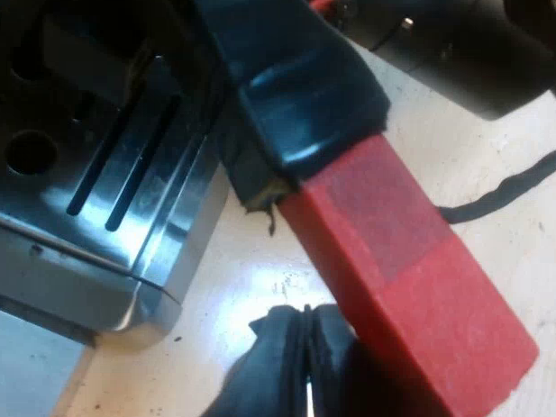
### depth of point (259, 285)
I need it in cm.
28.2 cm.

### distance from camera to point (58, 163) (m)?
0.221 m.

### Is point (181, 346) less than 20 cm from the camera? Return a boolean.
False

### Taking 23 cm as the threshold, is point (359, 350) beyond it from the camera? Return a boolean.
False

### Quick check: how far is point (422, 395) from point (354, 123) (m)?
0.044 m.

